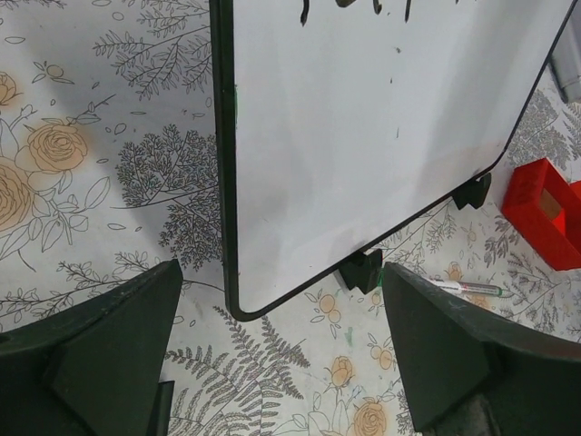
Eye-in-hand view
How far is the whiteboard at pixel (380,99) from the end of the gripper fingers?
94 millimeters
